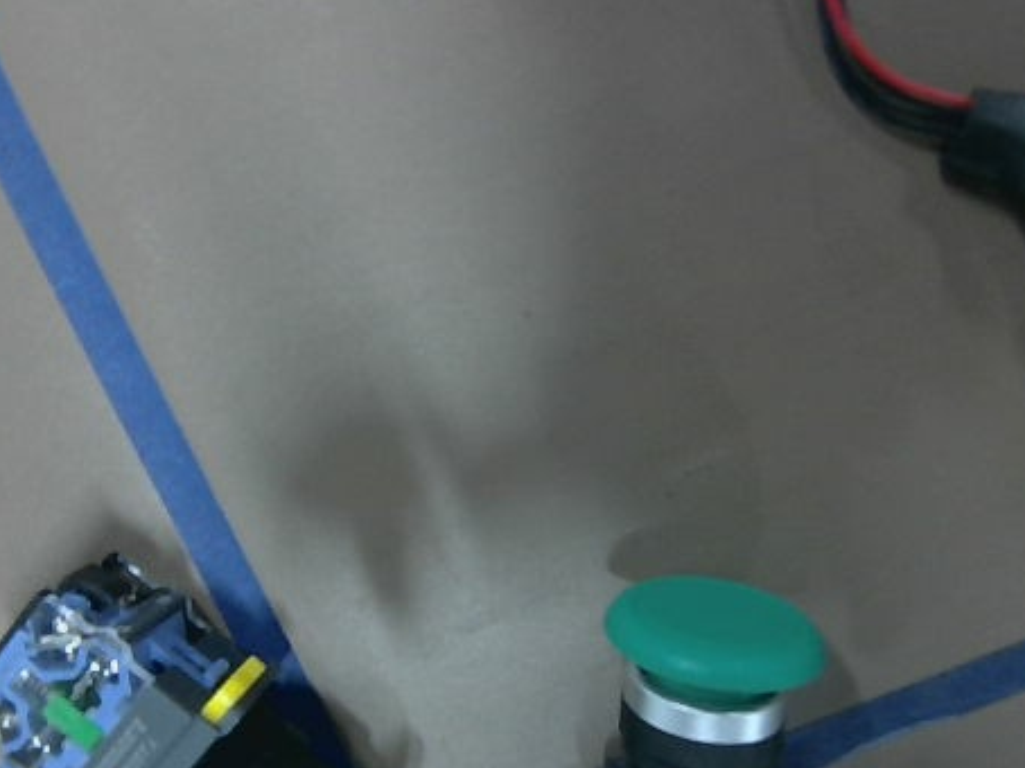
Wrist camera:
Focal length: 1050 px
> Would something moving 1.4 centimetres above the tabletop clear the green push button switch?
No.
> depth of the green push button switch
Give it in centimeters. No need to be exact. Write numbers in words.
Eighteen centimetres.
